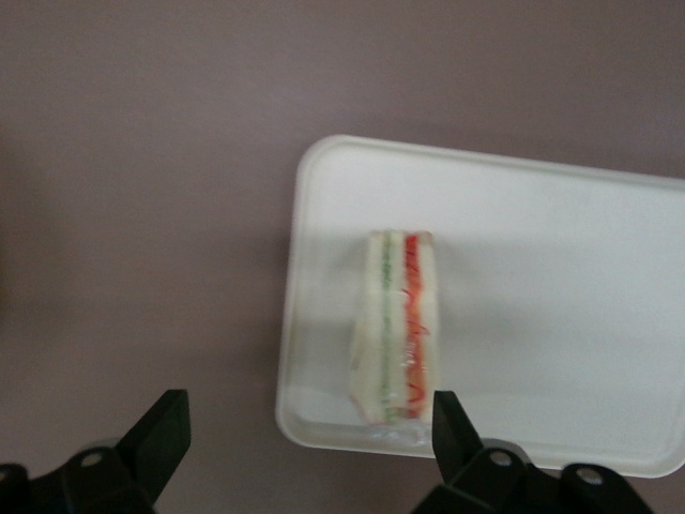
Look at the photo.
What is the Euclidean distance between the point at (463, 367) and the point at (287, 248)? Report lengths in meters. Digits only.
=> 0.182
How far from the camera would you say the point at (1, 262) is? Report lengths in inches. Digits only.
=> 13.1
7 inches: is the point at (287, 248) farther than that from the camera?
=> Yes
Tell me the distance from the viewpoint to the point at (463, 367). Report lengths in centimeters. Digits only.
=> 35.9
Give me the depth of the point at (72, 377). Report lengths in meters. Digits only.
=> 0.356
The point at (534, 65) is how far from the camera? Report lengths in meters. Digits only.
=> 0.307
